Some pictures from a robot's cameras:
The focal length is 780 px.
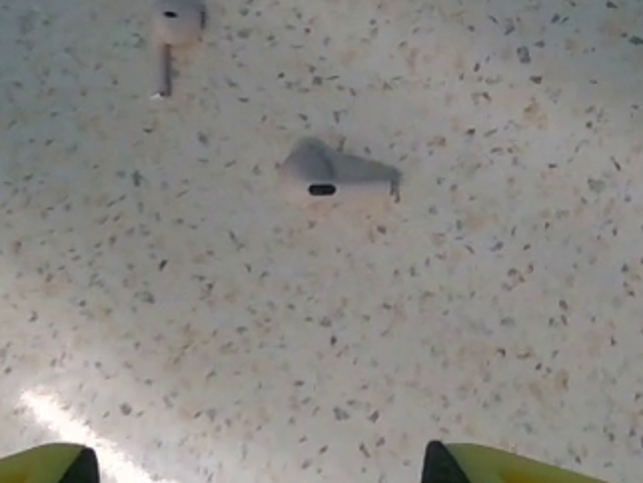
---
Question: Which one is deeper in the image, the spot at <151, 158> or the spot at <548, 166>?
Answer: the spot at <151, 158>

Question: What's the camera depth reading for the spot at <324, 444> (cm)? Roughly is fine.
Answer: 23 cm

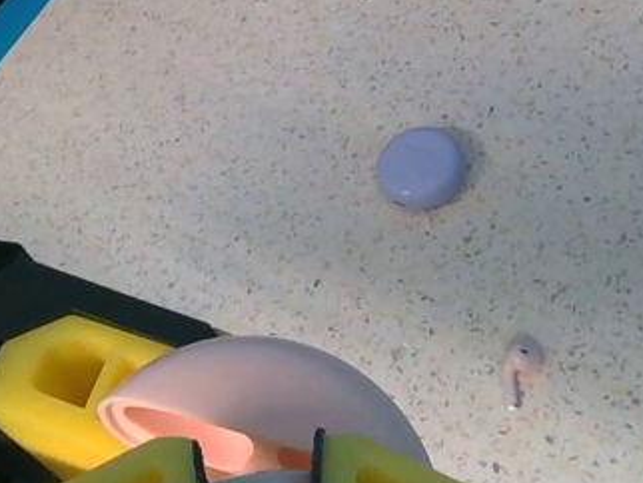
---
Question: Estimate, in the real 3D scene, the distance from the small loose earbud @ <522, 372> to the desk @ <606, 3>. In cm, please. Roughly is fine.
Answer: 23 cm

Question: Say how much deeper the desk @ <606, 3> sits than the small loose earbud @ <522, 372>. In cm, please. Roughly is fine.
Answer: 9 cm

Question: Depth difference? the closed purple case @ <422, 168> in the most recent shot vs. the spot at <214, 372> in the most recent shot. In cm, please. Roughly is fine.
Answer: 33 cm

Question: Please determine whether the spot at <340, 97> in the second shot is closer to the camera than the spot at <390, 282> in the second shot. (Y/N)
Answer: N

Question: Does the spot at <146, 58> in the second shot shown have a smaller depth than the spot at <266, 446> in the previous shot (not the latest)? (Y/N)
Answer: N

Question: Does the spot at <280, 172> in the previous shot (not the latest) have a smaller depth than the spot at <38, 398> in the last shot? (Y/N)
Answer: N

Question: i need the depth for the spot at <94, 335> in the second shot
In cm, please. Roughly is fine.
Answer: 12 cm

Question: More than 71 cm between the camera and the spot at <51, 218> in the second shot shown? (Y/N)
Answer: N

